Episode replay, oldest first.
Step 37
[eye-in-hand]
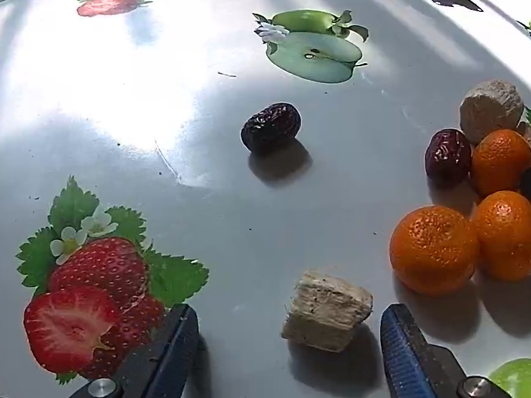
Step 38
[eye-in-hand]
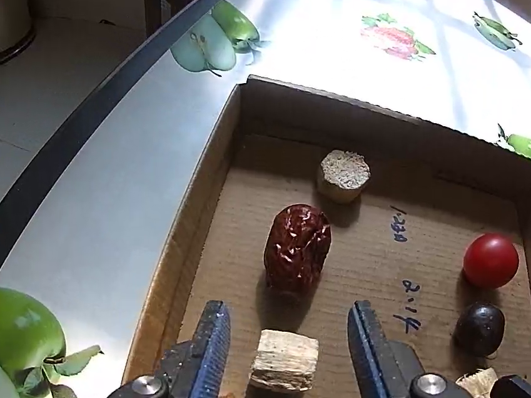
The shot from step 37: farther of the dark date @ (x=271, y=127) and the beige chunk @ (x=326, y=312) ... the dark date
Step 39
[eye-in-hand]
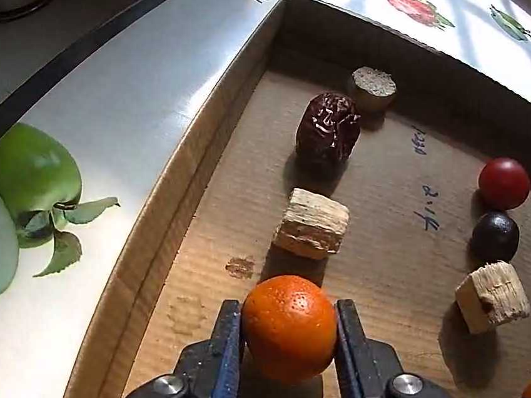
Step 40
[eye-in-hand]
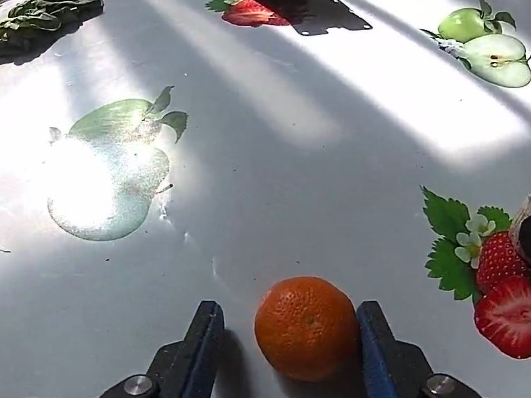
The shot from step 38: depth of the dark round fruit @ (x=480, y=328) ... 157 mm
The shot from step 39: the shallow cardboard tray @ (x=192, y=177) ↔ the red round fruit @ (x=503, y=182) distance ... 154 mm
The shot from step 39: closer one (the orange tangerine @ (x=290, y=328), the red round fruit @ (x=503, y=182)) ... the orange tangerine
